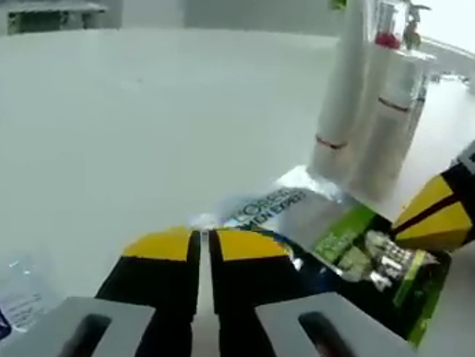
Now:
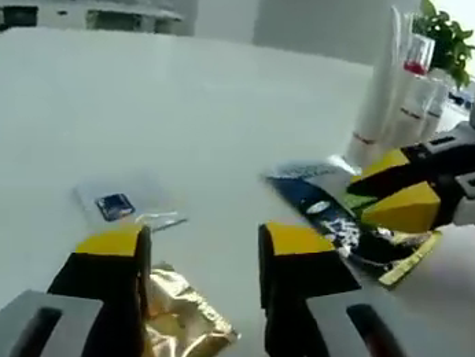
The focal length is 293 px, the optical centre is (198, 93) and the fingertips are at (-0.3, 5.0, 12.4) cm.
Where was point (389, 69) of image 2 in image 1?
[360, 46]
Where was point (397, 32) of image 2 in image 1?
out of view
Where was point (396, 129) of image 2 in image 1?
[374, 127]
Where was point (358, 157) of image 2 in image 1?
[326, 167]
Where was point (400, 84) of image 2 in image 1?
[374, 65]
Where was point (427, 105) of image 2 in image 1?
[416, 91]
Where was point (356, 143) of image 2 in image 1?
[321, 150]
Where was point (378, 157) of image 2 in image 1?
[350, 163]
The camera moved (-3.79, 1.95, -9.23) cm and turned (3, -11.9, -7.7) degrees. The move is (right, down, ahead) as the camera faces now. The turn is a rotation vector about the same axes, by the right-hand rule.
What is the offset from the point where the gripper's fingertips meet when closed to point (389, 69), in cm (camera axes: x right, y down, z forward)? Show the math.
Same point in image 1: (360, 46)
Lens distortion: too large to triangulate
Depth: about 26.1 cm
Right of the camera: about 20.1 cm
Down from the camera: about -2.5 cm
Offset = (right, down, depth) - fingertips = (20.1, -2.5, 26.1) - (-0.3, 5.0, 12.4) = (20.4, -7.5, 13.7) cm
Would the fingertips close on that exact spot? no
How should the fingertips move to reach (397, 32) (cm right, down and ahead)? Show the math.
Same point in image 1: out of view, so can't triangulate
Depth: about 24.9 cm
Right of the camera: about 20.8 cm
Down from the camera: about -6.3 cm
Offset = (right, down, depth) - fingertips = (20.8, -6.3, 24.9) - (-0.3, 5.0, 12.4) = (21.1, -11.3, 12.5) cm
Would the fingertips close on that exact spot? no
